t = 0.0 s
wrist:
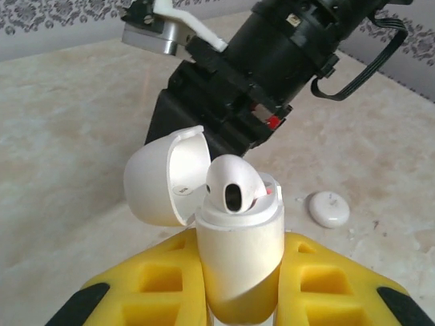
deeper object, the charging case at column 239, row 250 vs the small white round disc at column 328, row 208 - the small white round disc
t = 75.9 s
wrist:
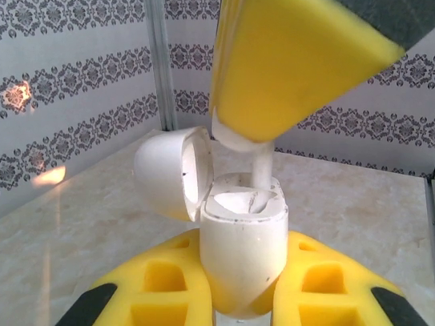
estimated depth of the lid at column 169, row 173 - 7.1 cm
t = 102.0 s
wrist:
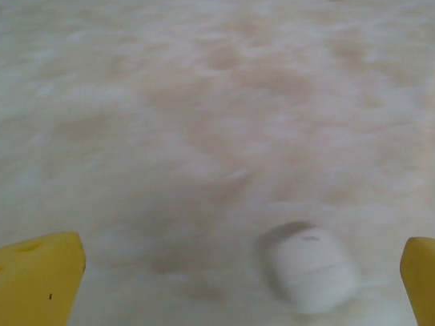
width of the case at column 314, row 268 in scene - 4.9 cm
